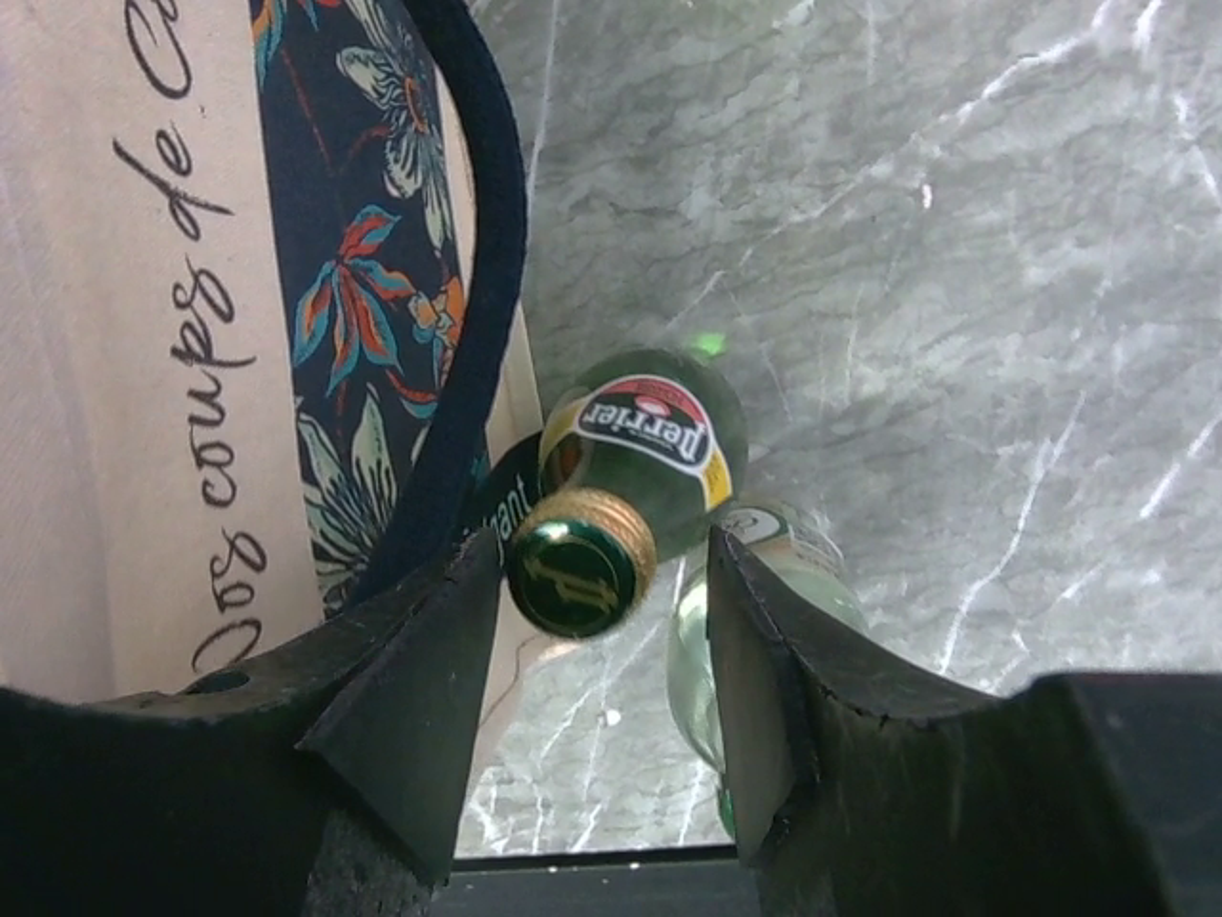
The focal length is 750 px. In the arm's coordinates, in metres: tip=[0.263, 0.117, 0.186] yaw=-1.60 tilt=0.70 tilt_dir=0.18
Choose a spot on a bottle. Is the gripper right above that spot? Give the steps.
Bottle: at (642, 447)
Spot straight below the gripper: (598, 547)
Gap right in the image ≈ 0.002 m
Gap up in the image ≈ 0.012 m
Image right, in the arm's axes = (cos(yaw), sin(yaw)) = (cos(-1.60), sin(-1.60)) = (-0.029, -1.000)
Image up, in the arm's axes = (-sin(yaw), cos(yaw)) = (1.000, -0.029)
Move = gap right × image right + gap up × image up = 0.002 × (-0.029, -1.000) + 0.012 × (1.000, -0.029) = (0.012, -0.002) m
New position = tip + move = (0.263, 0.117) + (0.012, -0.002) = (0.275, 0.115) m
Length of the move = √(0.012² + (-0.002)²) = 0.012 m
Lined up (within 0.02 m)? 0.012 < 0.02, so yes
